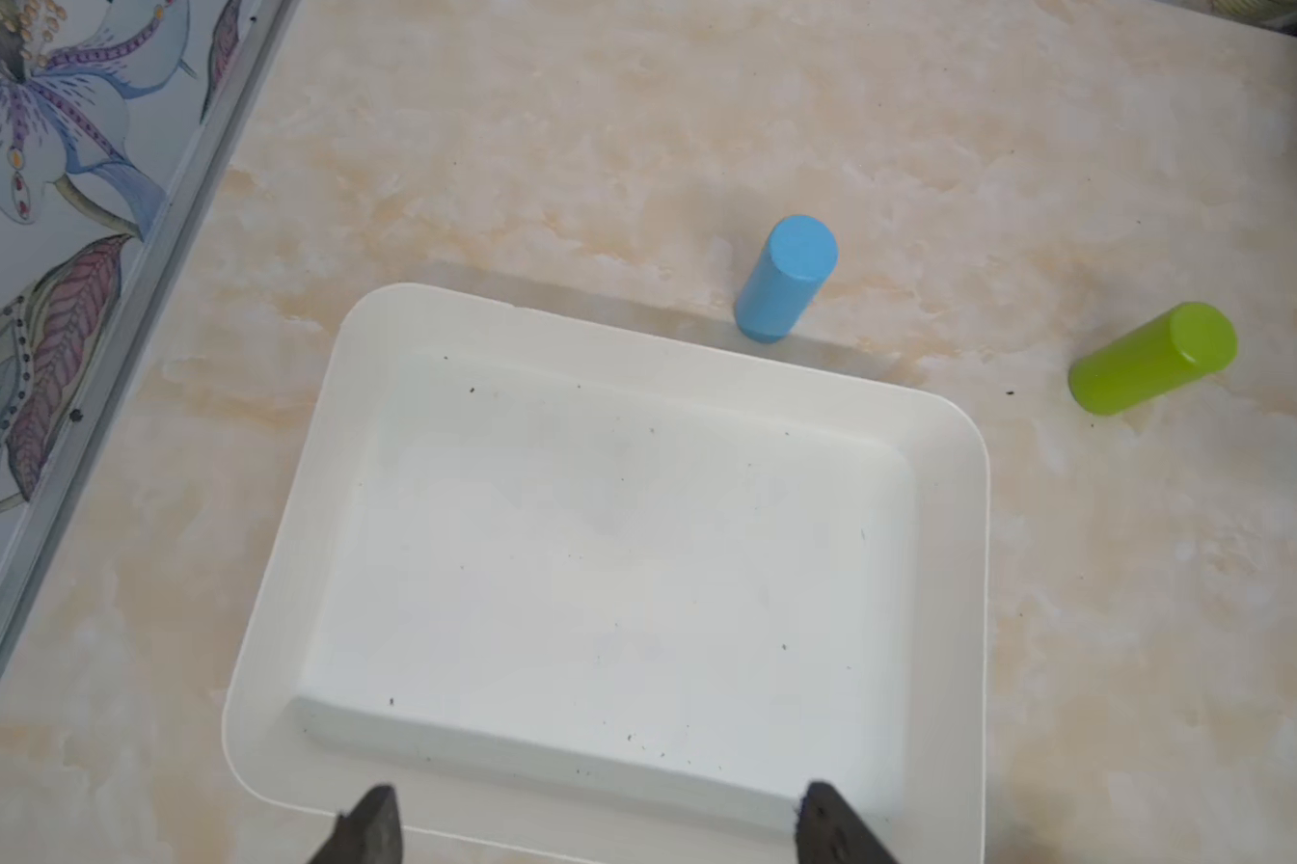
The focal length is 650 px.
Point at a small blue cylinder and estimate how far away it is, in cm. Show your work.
Pixel: (797, 259)
Edge pixels: (744, 333), (822, 222)
Span in pixels = sqrt((822 - 744)^2 + (333 - 222)^2) = 136 px
Physical span: about 5.9 cm
Depth = focal length * physical span / span in pixels = 650 * 5.9 / 136 = 28.2 cm
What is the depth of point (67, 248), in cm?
31.9
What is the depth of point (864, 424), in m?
0.30
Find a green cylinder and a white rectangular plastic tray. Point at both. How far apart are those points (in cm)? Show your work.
Green cylinder: pixel (1183, 347), depth: about 26.9 cm
White rectangular plastic tray: pixel (624, 601), depth: about 28.0 cm
Offset in the image plane: about 25.3 cm
Depth offset = 28.0 - 26.9 = 1.1 cm
Distance = sqrt(offset in the image plane^2 + depth offset^2) = sqrt(25.3^2 + 1.1^2) = 25.3 cm
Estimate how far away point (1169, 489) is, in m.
0.31
